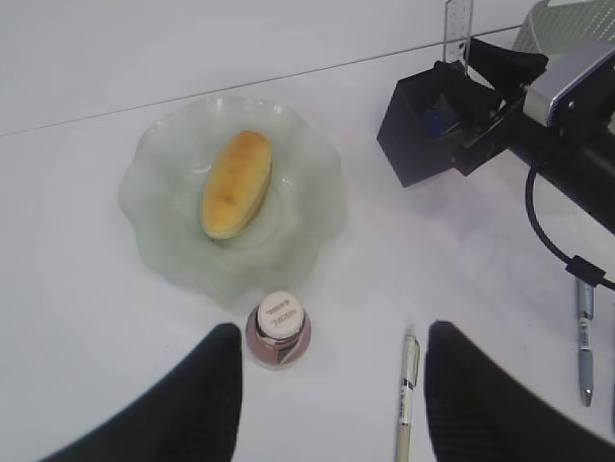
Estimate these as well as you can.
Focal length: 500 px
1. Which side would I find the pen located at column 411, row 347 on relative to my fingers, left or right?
right
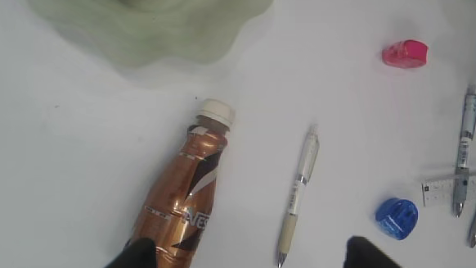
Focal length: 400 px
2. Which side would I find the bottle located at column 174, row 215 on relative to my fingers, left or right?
left
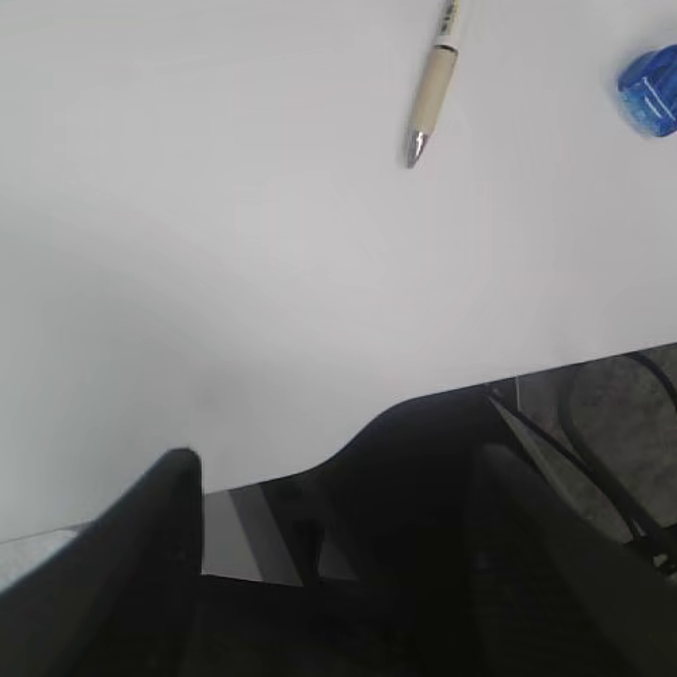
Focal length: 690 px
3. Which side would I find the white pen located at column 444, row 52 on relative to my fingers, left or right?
right
